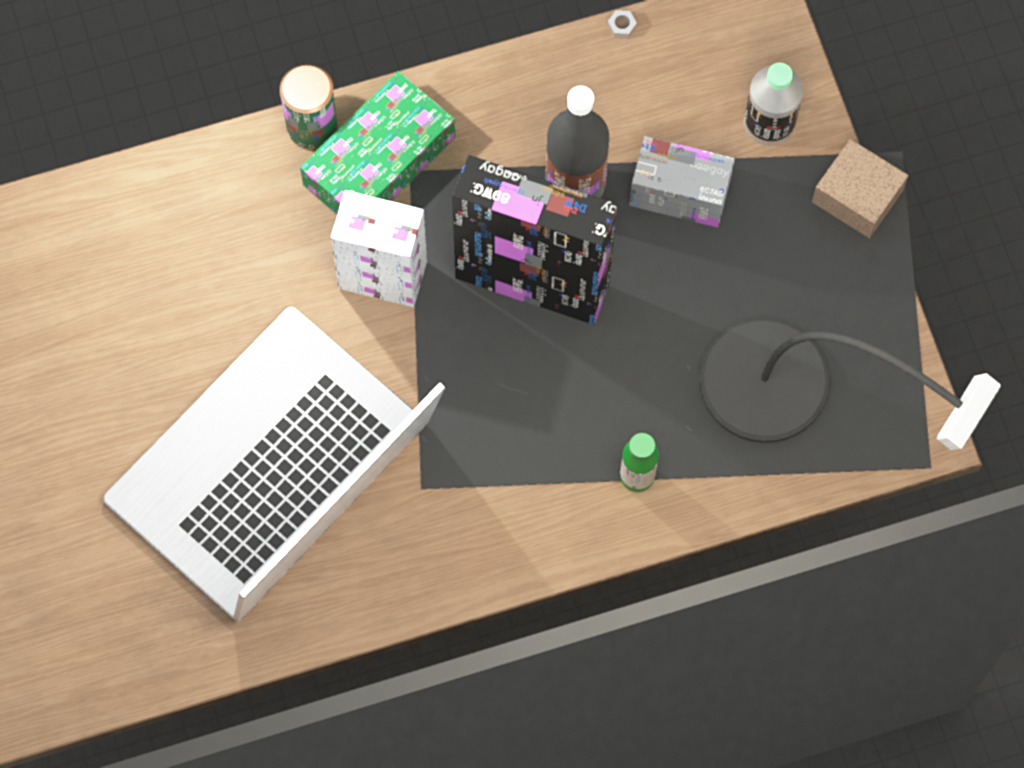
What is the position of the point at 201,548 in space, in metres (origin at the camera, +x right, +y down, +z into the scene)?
(-0.379, 0.201, 3.613)

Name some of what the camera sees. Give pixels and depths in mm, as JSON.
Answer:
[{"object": "nut", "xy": [622, 17], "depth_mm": 3844}, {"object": "box", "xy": [532, 239], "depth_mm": 3513}]

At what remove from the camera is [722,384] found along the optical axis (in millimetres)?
3676

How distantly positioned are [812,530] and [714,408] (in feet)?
2.230

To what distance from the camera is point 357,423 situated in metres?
3.664

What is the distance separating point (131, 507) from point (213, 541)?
0.111 meters

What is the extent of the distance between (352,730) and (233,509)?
593mm

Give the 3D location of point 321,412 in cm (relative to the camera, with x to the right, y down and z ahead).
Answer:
(-23.6, 3.5, 366.8)

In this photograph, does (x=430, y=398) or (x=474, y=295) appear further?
(x=474, y=295)

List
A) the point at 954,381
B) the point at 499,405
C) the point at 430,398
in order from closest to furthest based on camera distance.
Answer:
the point at 430,398
the point at 499,405
the point at 954,381

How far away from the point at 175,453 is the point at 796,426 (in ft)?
2.515

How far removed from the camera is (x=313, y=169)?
3718 millimetres

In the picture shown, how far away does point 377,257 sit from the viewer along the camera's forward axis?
3586 millimetres

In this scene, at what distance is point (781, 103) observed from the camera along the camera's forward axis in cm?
369.0

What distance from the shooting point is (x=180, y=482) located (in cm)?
364.0

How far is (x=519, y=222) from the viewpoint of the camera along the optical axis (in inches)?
136.87

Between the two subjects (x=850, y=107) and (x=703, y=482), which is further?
(x=850, y=107)

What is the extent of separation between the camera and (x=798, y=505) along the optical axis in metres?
3.648
